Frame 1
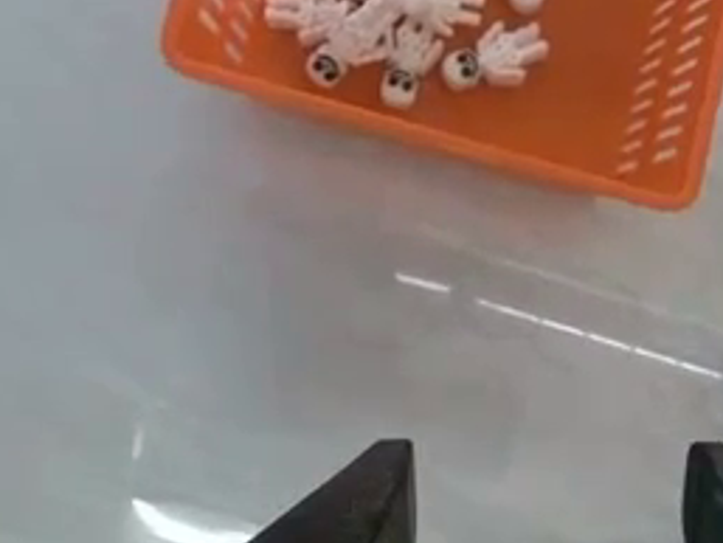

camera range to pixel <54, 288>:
30.3 cm
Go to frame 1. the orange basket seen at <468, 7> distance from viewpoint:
29.8 cm
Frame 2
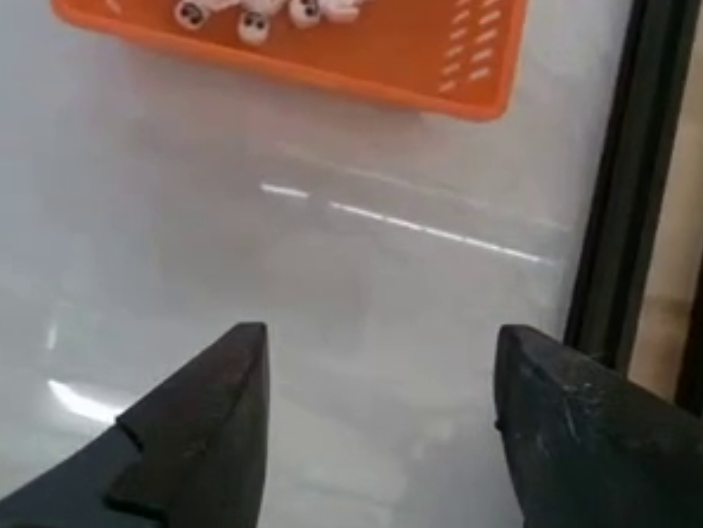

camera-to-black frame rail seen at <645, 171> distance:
31.5 cm
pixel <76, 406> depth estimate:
29.2 cm
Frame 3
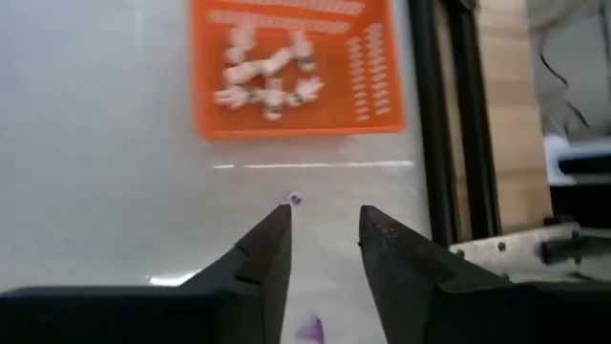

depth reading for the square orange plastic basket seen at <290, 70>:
26.5 cm
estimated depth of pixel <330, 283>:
26.6 cm
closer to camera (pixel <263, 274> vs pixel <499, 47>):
pixel <263, 274>
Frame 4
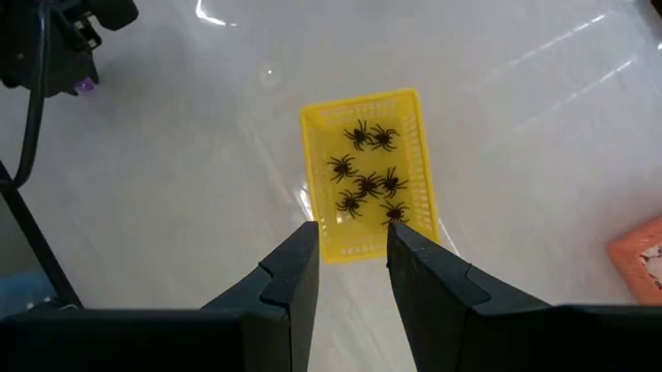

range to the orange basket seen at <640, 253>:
32.8 cm
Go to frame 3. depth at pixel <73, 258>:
20.7 cm
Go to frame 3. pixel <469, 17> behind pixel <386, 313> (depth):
24.2 cm
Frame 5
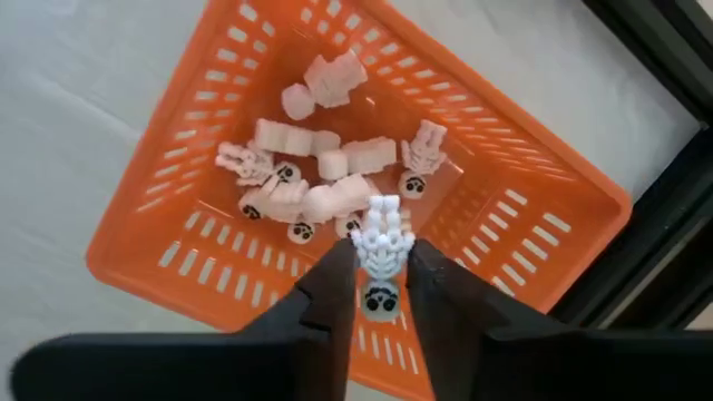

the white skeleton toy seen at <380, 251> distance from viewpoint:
10.1 cm
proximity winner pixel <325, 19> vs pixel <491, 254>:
pixel <325, 19>
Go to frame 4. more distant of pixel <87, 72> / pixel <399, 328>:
pixel <399, 328>
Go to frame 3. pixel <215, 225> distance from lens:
23.9 cm
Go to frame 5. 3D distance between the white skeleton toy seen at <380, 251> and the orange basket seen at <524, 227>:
9.0 cm
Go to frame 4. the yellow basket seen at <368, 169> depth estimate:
36.7 cm
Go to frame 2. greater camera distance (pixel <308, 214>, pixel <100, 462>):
pixel <308, 214>
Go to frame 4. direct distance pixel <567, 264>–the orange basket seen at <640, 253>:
6.2 cm
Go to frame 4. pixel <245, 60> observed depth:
38.1 cm
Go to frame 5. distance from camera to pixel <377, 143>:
15.2 cm
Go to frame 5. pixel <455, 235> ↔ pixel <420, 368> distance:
6.5 cm
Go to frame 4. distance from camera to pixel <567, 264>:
35.6 cm
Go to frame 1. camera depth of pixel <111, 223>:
30.6 cm
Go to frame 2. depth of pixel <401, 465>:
31.4 cm
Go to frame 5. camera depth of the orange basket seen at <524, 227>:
16.0 cm
